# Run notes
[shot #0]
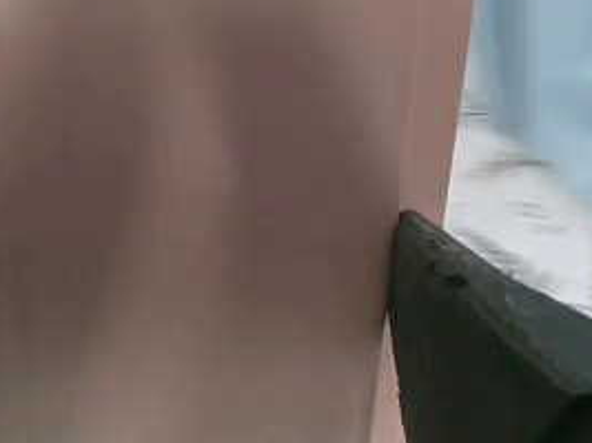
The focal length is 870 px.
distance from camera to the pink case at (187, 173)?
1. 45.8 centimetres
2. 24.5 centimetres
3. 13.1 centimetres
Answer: 3
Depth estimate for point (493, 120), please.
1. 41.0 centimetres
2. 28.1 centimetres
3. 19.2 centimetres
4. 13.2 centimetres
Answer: 2
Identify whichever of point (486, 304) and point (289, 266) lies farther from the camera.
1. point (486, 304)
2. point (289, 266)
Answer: 2
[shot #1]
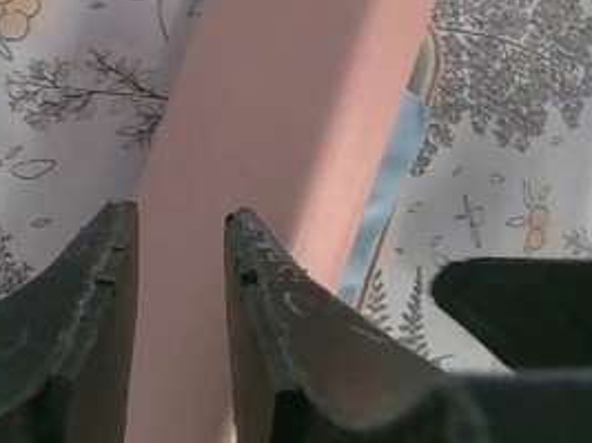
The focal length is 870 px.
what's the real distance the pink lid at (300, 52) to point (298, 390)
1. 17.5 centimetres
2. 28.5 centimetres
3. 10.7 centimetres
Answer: 3
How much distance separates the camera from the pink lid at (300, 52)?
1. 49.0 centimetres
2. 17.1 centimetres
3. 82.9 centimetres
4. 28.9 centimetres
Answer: 2
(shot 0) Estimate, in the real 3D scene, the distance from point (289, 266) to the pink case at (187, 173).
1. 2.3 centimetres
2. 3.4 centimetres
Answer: 1
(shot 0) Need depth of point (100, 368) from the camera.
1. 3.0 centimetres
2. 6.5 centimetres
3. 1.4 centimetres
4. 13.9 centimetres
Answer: 4
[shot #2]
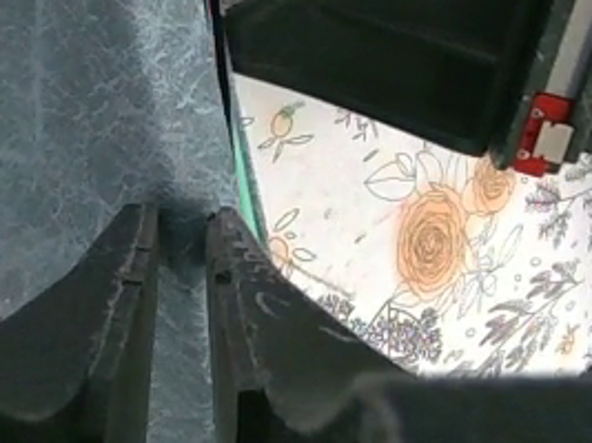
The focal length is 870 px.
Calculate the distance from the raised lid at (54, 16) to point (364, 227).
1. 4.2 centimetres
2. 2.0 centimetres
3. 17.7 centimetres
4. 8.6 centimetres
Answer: 3
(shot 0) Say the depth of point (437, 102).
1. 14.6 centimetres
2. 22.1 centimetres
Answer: 1
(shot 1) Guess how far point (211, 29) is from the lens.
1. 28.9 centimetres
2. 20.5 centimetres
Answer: 2
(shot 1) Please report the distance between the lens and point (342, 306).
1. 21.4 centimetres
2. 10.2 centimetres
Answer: 2
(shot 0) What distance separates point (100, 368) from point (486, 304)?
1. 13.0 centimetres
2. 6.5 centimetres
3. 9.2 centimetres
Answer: 2
